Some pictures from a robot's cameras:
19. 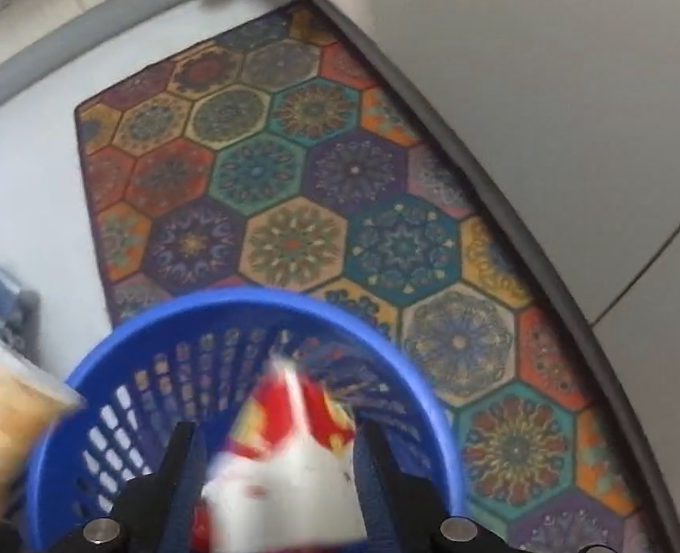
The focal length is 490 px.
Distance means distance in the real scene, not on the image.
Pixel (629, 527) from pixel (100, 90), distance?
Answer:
1030 millimeters
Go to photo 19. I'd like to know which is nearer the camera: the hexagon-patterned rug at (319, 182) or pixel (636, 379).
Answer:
pixel (636, 379)
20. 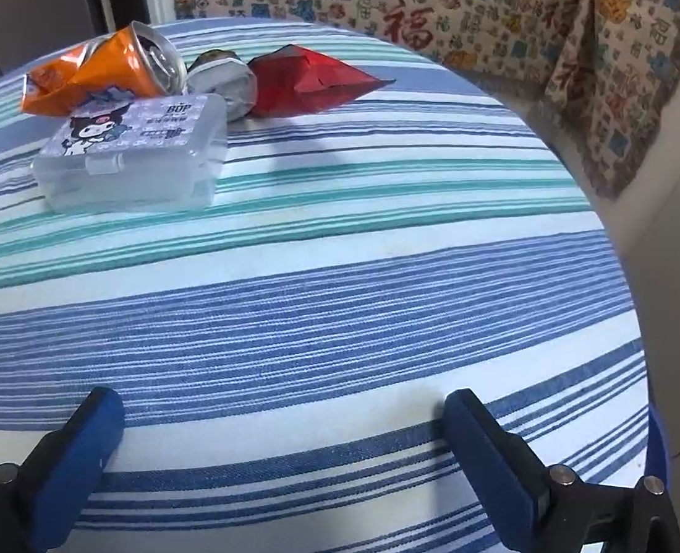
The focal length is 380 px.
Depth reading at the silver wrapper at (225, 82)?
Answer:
172 millimeters
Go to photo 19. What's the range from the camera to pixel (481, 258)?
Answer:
563 millimeters
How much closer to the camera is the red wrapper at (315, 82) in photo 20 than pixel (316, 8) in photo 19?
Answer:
654 millimeters
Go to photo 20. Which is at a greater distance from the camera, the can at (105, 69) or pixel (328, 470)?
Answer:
the can at (105, 69)
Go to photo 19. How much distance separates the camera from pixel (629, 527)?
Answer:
413 millimeters
